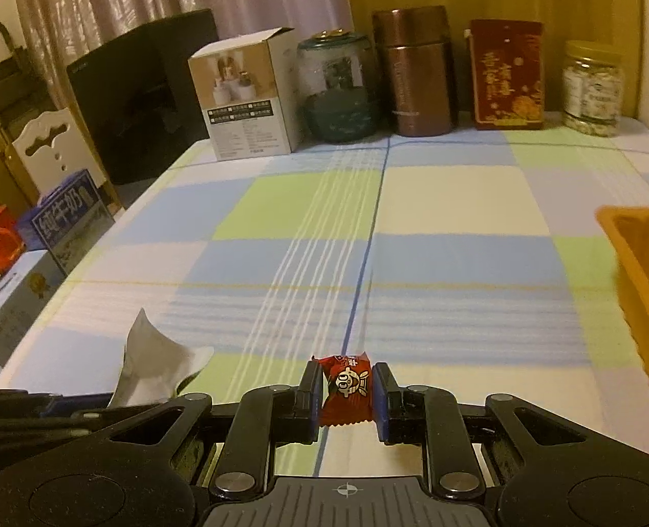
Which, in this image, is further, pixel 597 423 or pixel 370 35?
pixel 370 35

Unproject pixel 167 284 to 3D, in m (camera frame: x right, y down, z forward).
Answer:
(-0.161, 0.020, 0.368)

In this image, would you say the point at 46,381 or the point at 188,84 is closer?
the point at 46,381

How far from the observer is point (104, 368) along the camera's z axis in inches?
11.47

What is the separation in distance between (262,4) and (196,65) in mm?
1020

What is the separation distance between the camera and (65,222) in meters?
0.76

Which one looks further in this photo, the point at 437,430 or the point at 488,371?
the point at 488,371

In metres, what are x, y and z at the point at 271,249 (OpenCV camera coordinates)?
(-0.053, -0.014, 0.379)

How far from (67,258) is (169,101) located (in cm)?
43.2

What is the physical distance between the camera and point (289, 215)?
0.42 m

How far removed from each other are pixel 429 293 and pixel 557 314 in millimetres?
101

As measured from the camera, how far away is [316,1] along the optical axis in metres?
1.18

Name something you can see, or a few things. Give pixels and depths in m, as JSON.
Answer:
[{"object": "small red candy", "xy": [346, 394], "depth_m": 0.127}, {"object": "blue carton", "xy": [72, 223], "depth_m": 0.781}, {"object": "red box", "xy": [506, 74], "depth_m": 0.444}]

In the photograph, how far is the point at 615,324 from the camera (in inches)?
8.56

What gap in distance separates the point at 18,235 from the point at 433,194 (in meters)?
0.98

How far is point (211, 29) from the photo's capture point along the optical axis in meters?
0.84

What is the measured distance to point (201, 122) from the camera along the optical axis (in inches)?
30.81

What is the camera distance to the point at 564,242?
296 mm
